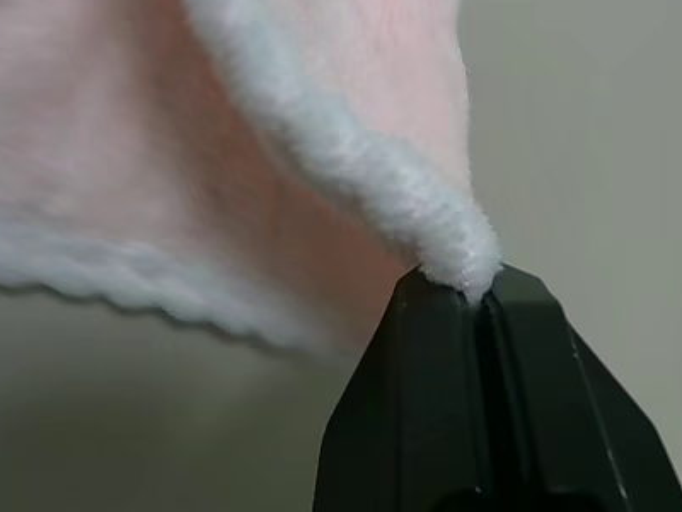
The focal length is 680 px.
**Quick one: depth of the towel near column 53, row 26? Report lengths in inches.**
Approximately 3.2 in.

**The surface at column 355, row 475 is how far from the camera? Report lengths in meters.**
The camera is 0.064 m from the surface at column 355, row 475.

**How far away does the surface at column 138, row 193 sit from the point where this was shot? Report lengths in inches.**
Depth: 3.5 in.

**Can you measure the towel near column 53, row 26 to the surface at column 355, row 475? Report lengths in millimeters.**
About 63 mm apart.

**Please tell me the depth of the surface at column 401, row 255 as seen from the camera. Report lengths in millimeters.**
Somewhere near 81 mm.

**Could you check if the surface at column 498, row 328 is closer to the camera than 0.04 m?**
no

